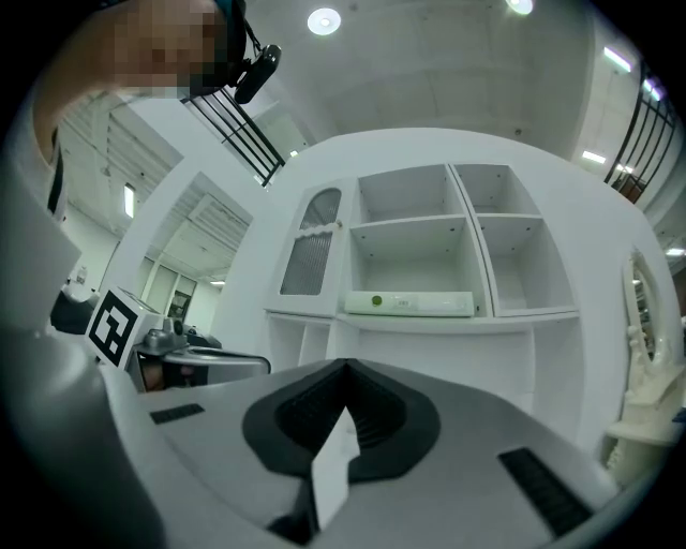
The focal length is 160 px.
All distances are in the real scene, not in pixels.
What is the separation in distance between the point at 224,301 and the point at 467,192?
1820mm

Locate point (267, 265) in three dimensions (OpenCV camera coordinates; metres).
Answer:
(-0.573, -0.065, 1.118)

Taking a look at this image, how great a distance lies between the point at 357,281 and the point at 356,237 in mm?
166

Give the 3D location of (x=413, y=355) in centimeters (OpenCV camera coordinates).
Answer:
(24.4, 29.3, 52.6)

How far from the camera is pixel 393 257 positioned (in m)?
0.69

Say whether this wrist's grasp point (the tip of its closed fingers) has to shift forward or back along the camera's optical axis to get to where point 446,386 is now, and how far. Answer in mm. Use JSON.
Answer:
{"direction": "back", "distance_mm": 47}

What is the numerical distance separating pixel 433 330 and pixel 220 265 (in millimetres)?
4040

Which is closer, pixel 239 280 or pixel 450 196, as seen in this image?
pixel 450 196

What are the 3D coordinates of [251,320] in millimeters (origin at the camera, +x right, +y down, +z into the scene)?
(-614, 298, 949)

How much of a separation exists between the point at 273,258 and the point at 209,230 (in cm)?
194.4

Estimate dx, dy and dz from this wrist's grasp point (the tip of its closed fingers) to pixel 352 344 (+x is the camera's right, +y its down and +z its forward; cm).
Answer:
(2.9, 19.2, 42.9)

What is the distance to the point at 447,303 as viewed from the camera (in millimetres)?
340

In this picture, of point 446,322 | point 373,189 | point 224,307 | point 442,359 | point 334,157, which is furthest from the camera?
point 334,157

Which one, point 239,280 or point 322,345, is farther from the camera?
point 239,280

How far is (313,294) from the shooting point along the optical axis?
0.49 metres

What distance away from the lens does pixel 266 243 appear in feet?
4.14

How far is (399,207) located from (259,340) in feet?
2.86

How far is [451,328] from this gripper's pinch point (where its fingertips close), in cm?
44.0

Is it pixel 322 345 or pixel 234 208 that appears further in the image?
pixel 234 208

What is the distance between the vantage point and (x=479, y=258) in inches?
13.92

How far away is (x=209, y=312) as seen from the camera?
389.0 cm

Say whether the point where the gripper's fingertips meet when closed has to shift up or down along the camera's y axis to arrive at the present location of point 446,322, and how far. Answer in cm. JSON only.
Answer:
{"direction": "down", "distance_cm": 6.1}

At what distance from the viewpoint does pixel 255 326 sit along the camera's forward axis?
2.966 ft

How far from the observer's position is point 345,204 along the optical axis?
61.4 centimetres

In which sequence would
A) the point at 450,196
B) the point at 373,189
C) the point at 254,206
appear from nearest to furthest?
the point at 450,196 → the point at 373,189 → the point at 254,206

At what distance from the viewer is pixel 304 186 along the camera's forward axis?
57.11 inches

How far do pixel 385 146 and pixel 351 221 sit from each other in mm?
1255
